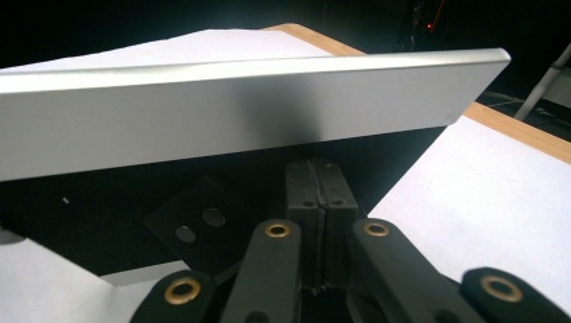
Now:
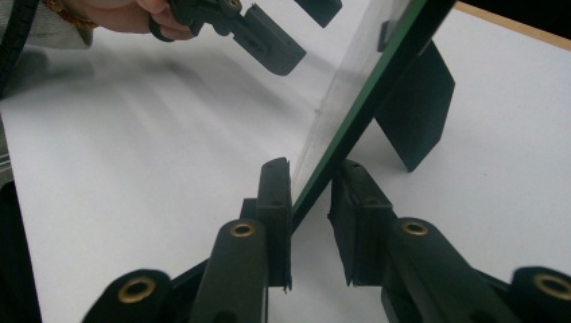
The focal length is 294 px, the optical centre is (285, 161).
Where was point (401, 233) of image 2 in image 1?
on the gripper
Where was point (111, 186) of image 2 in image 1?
out of view
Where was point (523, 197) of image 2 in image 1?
out of view
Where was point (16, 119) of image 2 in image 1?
out of view
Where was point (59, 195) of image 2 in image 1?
out of view
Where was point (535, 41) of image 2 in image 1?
[479, 124]
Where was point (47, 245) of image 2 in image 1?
out of view
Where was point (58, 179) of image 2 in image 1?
out of view
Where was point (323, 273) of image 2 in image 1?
out of view
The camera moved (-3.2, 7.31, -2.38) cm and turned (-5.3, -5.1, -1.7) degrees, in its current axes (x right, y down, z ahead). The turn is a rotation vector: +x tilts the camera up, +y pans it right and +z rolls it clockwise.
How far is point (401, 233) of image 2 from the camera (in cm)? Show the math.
In image 1: it moves with the camera, so can't triangulate
Estimated depth ≈ 6.8 cm
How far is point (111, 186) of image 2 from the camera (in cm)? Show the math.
In image 1: out of view, so can't triangulate
Estimated depth ≈ 18.4 cm
